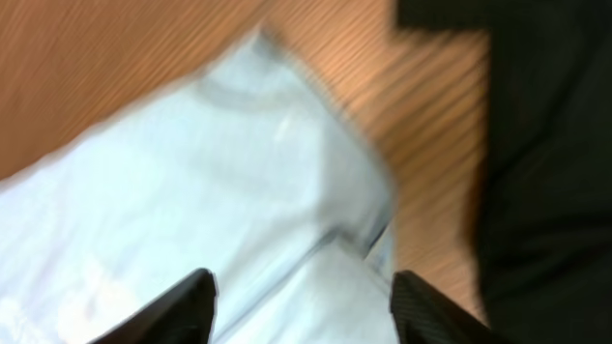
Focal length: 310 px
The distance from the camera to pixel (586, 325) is 193 millimeters.
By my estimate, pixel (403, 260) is 214 millimeters from the camera.
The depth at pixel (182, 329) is 71 millimeters.
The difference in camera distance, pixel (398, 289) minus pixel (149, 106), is -144 millimeters.
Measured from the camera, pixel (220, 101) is 220 millimeters away.
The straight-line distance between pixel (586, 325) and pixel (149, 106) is 325 millimeters.
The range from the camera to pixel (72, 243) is 280 millimeters.
